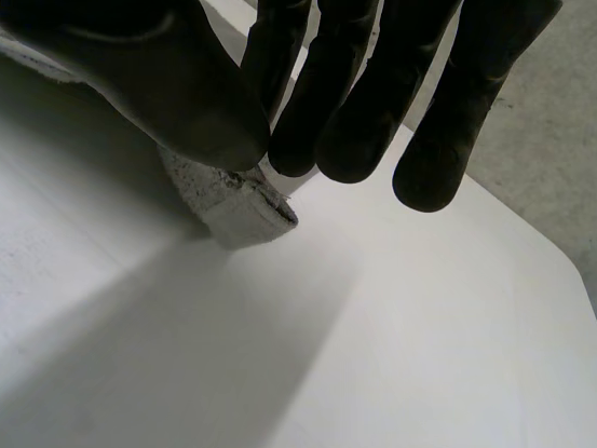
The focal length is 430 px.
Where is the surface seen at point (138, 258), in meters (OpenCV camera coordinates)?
(-0.075, 0.016, 0.198)

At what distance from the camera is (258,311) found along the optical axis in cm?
21.5

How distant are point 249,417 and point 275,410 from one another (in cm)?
1.3

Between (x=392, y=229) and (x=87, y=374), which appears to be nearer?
(x=87, y=374)

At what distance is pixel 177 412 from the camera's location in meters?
0.158

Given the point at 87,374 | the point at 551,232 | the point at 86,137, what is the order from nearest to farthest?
the point at 87,374, the point at 86,137, the point at 551,232

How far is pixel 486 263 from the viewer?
418 millimetres

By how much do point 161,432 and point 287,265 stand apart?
0.397 ft

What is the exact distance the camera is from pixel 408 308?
288 millimetres

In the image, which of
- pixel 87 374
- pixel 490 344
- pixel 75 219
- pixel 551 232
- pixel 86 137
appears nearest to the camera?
pixel 87 374

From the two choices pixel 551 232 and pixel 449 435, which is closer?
pixel 449 435

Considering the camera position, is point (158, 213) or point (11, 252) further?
point (158, 213)

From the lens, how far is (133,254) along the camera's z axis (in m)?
0.198

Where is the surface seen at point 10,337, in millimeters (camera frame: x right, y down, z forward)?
(-99, 39, 145)

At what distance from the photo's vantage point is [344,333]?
23.8cm

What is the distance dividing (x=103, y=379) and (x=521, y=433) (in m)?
0.244

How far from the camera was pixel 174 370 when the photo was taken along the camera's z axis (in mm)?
169

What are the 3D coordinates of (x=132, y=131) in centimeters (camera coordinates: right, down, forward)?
(-10.5, -5.8, 26.3)

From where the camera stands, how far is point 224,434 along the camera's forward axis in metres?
0.162

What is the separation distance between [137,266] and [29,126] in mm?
101

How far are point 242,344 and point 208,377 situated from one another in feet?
0.080

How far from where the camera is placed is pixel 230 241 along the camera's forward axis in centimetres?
24.0

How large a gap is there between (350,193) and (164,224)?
186 millimetres
